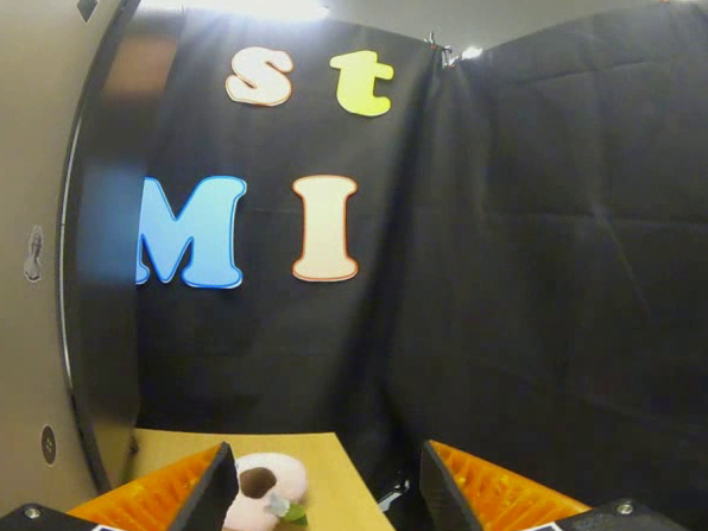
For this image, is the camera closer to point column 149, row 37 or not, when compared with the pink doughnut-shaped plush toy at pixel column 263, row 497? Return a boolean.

True

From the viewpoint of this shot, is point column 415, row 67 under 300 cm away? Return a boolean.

True

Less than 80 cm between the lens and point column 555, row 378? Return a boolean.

True

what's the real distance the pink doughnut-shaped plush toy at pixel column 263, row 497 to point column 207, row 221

71 cm

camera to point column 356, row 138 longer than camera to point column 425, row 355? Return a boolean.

True

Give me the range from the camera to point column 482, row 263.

85 cm

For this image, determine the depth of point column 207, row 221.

89 cm

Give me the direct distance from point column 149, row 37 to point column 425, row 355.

93 cm

